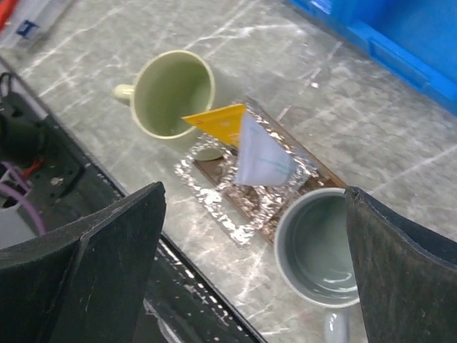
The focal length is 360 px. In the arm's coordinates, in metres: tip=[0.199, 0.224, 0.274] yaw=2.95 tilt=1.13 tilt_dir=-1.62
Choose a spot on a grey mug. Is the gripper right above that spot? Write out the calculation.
Grey mug: pixel (312, 254)
Spot straight below the gripper: (328, 217)
Gap right in the picture ≈ -0.016 m
Gap up in the picture ≈ -0.035 m
Picture right, in the arm's axes = (cos(yaw), sin(yaw)) = (cos(2.95), sin(2.95)) = (-0.982, 0.190)
Picture up, in the arm's axes = (-sin(yaw), cos(yaw)) = (-0.190, -0.982)
Move = gap right × picture right + gap up × picture up = -0.016 × (-0.982, 0.190) + (-0.035) × (-0.190, -0.982) = (0.022, 0.031) m
New position = tip + move = (0.199, 0.224) + (0.022, 0.031) = (0.221, 0.255) m
Length of the move = √(0.022² + 0.031²) = 0.038 m
Lined up (within 0.02 m)? 0.038 ≥ 0.02, so no
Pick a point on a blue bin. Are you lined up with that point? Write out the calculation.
Blue bin: pixel (450, 12)
Spot straight below the gripper: (328, 217)
Gap right in the picture ≈ 0.140 m
Gap up in the picture ≈ 0.227 m
Picture right, in the arm's axes = (cos(yaw), sin(yaw)) = (cos(2.95), sin(2.95)) = (-0.982, 0.190)
Picture up, in the arm's axes = (-sin(yaw), cos(yaw)) = (-0.190, -0.982)
Move = gap right × picture right + gap up × picture up = 0.140 × (-0.982, 0.190) + 0.227 × (-0.190, -0.982) = (-0.181, -0.196) m
New position = tip + move = (0.199, 0.224) + (-0.181, -0.196) = (0.018, 0.028) m
Length of the move = √((-0.181)² + (-0.196)²) = 0.267 m
Lined up (within 0.02 m)? 0.267 ≥ 0.02, so no
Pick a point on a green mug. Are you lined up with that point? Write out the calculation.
Green mug: pixel (177, 89)
Spot straight below the gripper: (328, 217)
Gap right in the picture ≈ -0.160 m
Gap up in the picture ≈ 0.142 m
Picture right, in the arm's axes = (cos(yaw), sin(yaw)) = (cos(2.95), sin(2.95)) = (-0.982, 0.190)
Picture up, in the arm's axes = (-sin(yaw), cos(yaw)) = (-0.190, -0.982)
Move = gap right × picture right + gap up × picture up = -0.160 × (-0.982, 0.190) + 0.142 × (-0.190, -0.982) = (0.130, -0.170) m
New position = tip + move = (0.199, 0.224) + (0.130, -0.170) = (0.329, 0.054) m
Length of the move = √(0.130² + (-0.170)²) = 0.214 m
Lined up (within 0.02 m)? 0.214 ≥ 0.02, so no
